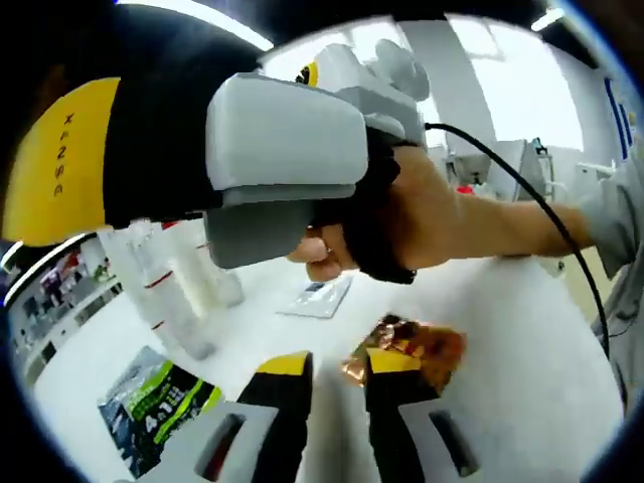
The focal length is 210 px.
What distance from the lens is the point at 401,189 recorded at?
10.3 cm

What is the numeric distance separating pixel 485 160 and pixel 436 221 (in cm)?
216.6

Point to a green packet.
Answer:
[156,404]

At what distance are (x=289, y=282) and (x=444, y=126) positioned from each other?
0.762ft

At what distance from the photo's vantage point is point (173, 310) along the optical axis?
0.14 m

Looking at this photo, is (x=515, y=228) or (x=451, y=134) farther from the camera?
(x=451, y=134)

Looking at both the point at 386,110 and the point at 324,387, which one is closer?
the point at 386,110

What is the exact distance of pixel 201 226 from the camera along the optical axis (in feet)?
0.70

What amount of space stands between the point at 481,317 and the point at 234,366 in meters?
0.19

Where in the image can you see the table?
(523, 343)

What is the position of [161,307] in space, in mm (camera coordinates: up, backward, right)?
(-44, -131, -142)

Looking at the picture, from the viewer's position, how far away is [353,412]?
3.58 inches

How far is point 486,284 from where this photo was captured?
5.82 inches

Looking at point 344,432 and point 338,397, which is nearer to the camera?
point 344,432

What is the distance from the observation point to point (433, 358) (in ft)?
0.32

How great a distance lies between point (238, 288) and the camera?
9.68 inches

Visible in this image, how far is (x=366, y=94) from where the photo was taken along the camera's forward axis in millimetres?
72

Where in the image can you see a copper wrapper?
(408, 347)

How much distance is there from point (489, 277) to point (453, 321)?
2.68 inches

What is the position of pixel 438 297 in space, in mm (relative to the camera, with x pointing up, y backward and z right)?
(-36, -158, 87)
